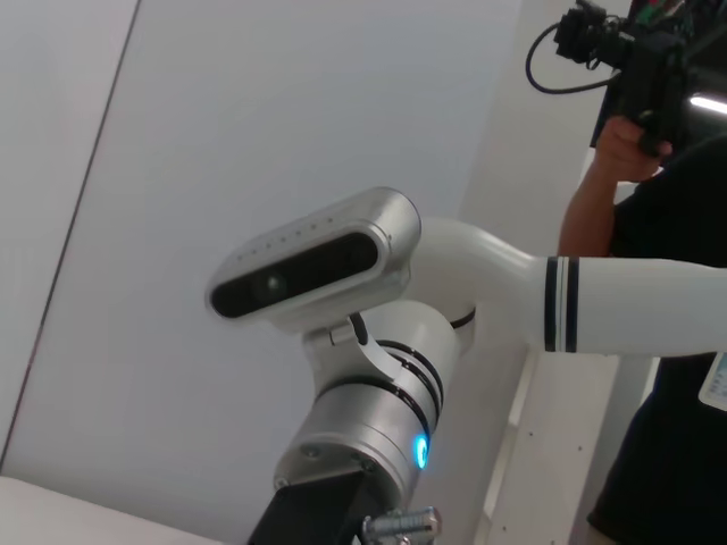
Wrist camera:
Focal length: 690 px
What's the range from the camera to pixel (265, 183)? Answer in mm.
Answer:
approx. 702 mm
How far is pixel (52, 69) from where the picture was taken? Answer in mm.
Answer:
approx. 578 mm
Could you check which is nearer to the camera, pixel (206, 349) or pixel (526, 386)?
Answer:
pixel (206, 349)
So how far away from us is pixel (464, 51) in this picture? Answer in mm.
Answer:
approx. 719 mm
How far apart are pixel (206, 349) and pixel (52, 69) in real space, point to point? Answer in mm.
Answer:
approx. 291 mm
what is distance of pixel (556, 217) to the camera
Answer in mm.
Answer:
approx. 1614 mm
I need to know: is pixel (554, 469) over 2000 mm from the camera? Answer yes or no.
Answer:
no
